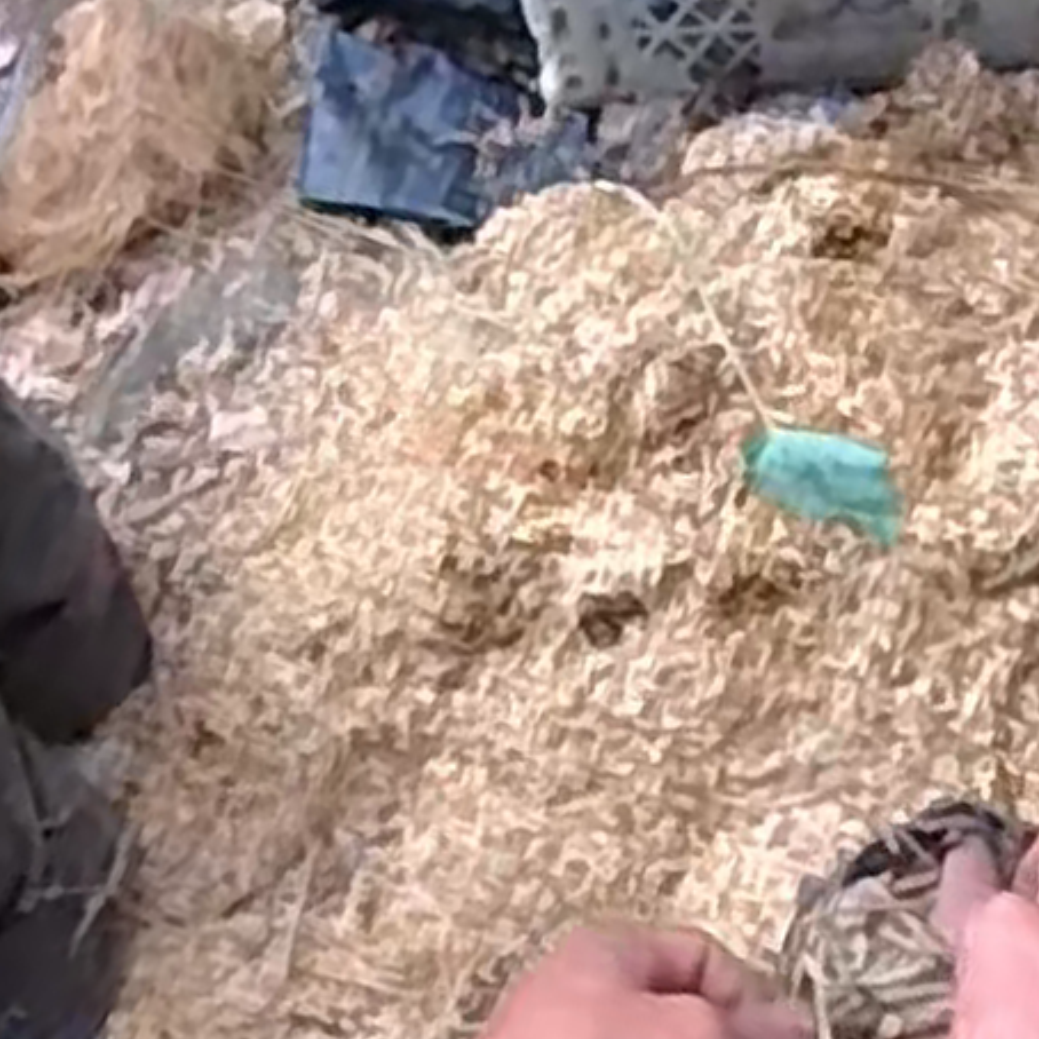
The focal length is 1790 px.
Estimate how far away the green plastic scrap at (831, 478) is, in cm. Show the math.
Opposite edges: (742, 455), (902, 504)
Actual size ≈ 6.2 cm
Size in the image = √((902 - 742)² + (504 - 455)²) = 167 px
Distance = focal length · actual size / size in the image = 1790 · 6.2 / 167 = 66.5 cm
